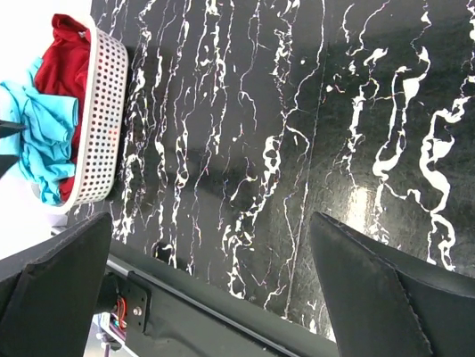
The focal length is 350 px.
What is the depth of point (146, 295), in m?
0.547
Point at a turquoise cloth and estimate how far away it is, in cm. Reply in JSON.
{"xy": [50, 117], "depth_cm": 57.6}
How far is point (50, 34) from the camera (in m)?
0.765
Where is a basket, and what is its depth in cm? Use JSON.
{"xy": [101, 120], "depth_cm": 59.3}
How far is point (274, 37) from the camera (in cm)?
42.3
